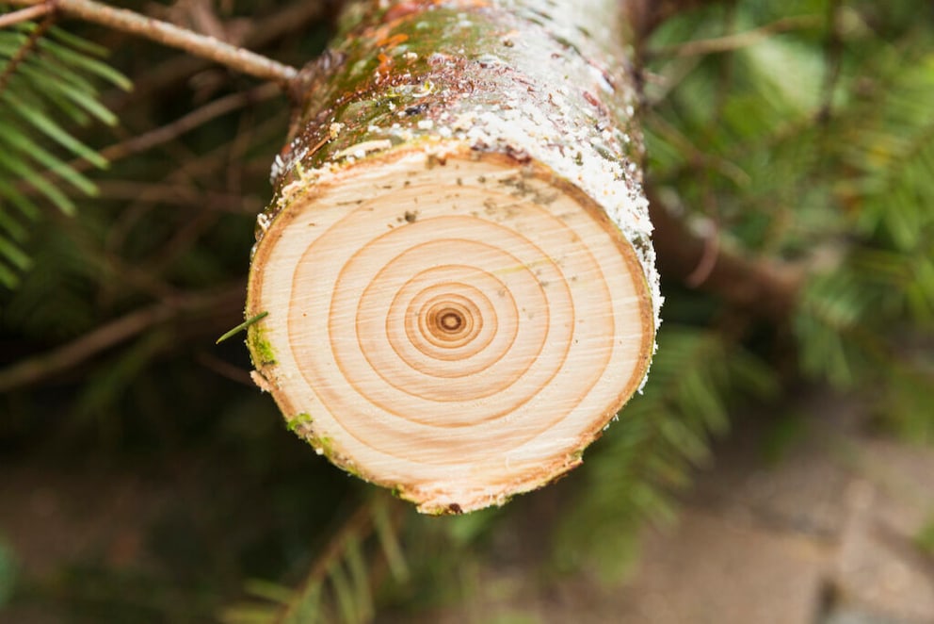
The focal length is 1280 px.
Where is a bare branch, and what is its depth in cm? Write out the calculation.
Location: (722, 268)
Endpoints: (654, 232), (794, 305)
Span in pixels = √((794 − 654)² + (305 − 232)²) = 158 px
Actual span ≈ 5.7 cm
Distance = focal length × actual span / span in pixels = 1280 × 5.7 / 158 = 46.2 cm
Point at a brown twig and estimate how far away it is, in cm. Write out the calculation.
Location: (182, 125)
Endpoints: (72, 167), (276, 88)
Span in pixels = √((276 − 72)² + (167 − 88)²) = 219 px
Actual span ≈ 5.9 cm
Distance = focal length × actual span / span in pixels = 1280 × 5.9 / 219 = 34.5 cm
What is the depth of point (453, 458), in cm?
26.0
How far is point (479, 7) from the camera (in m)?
0.271
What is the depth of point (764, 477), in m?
0.575
